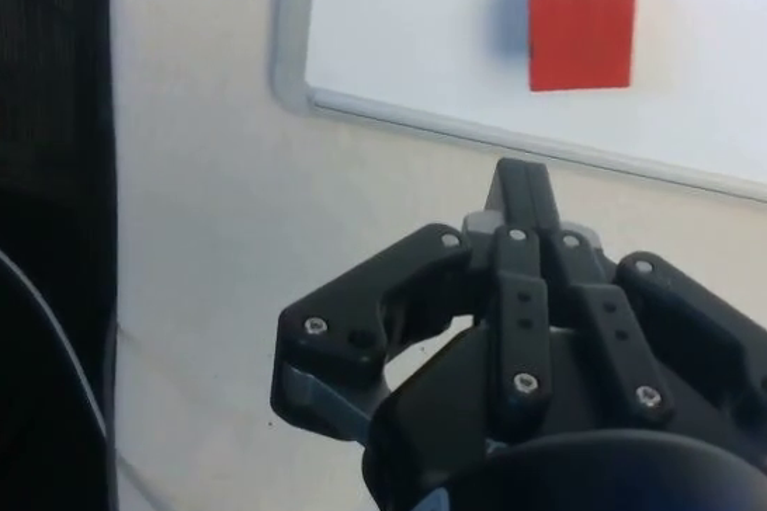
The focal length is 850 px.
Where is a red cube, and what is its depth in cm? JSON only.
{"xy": [580, 25], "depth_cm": 40.1}
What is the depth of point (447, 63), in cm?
47.8
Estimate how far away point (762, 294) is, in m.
0.556
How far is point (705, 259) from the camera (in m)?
0.544
